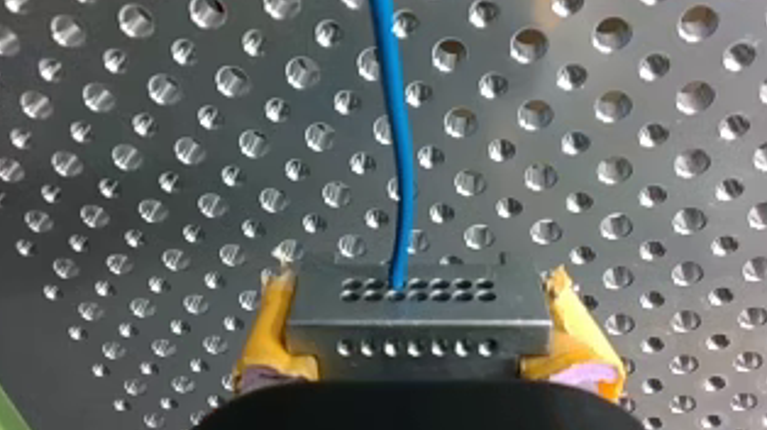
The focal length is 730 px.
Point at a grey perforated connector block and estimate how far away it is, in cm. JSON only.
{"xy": [448, 331], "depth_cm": 11.3}
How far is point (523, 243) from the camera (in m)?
0.22
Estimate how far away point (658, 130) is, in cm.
19.9
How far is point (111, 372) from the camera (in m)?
0.28
